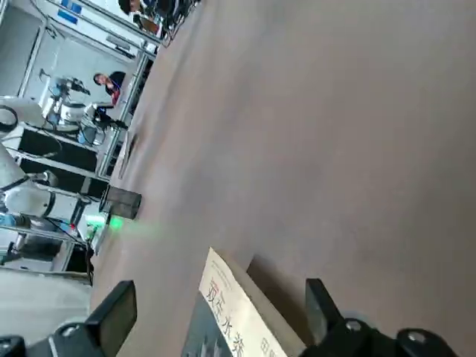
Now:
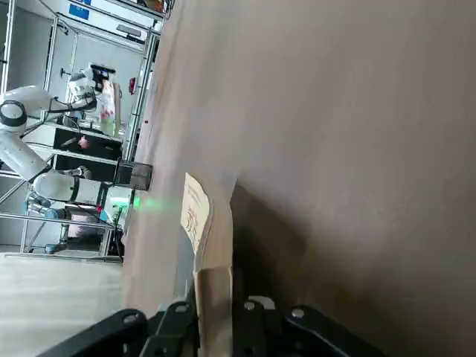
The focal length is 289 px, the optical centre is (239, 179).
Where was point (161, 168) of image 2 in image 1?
[152, 201]
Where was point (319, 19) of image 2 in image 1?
[346, 155]
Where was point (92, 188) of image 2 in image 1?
[68, 206]
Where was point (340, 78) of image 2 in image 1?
[364, 216]
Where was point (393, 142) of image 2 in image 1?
[407, 289]
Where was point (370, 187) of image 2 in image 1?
[387, 317]
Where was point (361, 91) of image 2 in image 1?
[382, 237]
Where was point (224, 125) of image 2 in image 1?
[240, 197]
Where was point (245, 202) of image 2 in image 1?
[264, 282]
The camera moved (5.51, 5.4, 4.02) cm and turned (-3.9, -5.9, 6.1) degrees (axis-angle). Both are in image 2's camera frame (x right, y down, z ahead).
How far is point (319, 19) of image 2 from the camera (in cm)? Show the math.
Match in image 1: (346, 155)
Lens distortion: small
Corrected for the turn = (346, 155) rotated by (3.9, 5.9, -6.1) degrees = (378, 120)
Parallax in y = 120 - 19 = 101 px
Pixels from centre = 120 - 179 = -59 px
Depth = (focal length * move down - pixels from centre * move ahead) / parallax = (289 * 5.4 - (-59) * 4.02) / 101 = (1560.6 - (-237.18)) / 101 = 1797.78 / 101 = 17.8 cm
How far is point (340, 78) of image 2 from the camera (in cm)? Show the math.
Match in image 1: (364, 216)
Lens distortion: small
Corrected for the turn = (364, 216) rotated by (3.9, 5.9, -6.1) degrees = (403, 182)
Parallax in y = 182 - 78 = 104 px
Pixels from centre = 182 - 179 = 3 px
Depth = (focal length * move down - pixels from centre * move ahead) / parallax = (289 * 5.4 - 3 * 4.02) / 104 = (1560.6 - 12.06) / 104 = 1548.54 / 104 = 14.9 cm
